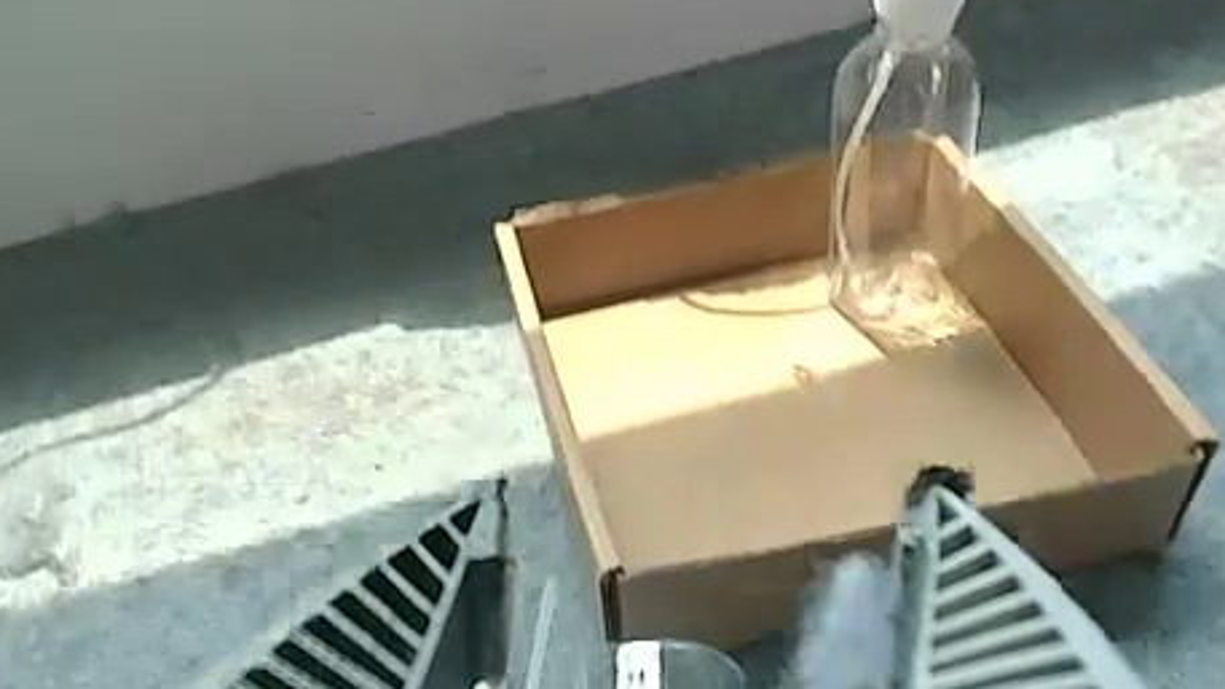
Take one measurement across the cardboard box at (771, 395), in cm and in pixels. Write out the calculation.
True span ≈ 15.2 cm
Edges: (555, 445), (1114, 317)
Span in the image = √((1114 - 555)² + (445 - 317)²) = 573 px
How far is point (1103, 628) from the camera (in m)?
0.298
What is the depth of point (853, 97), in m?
0.347
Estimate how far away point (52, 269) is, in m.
0.468
